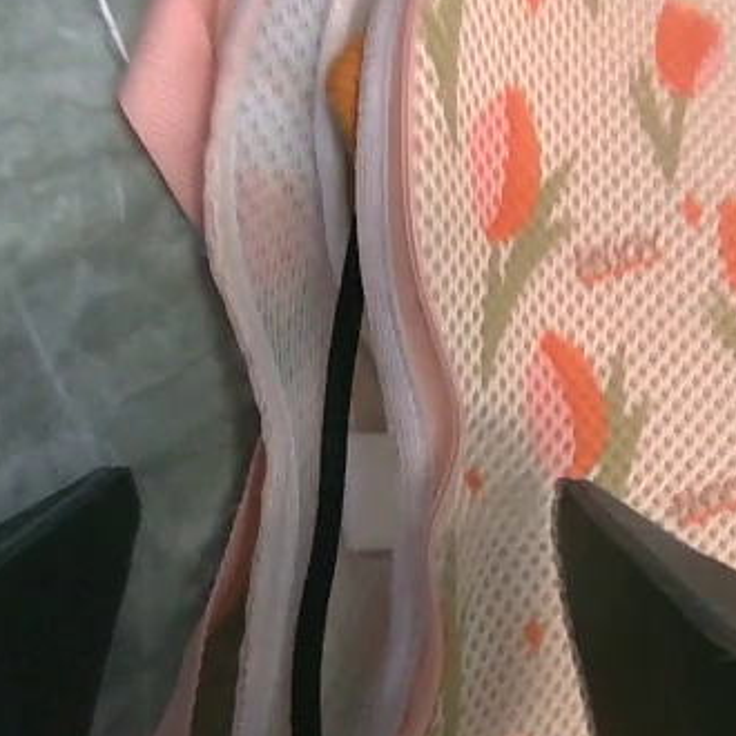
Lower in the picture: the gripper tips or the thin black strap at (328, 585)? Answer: the thin black strap at (328, 585)
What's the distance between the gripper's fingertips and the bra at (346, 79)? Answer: approximately 0.069 m
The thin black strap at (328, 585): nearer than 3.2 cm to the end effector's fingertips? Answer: yep
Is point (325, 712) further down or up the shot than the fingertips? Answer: down
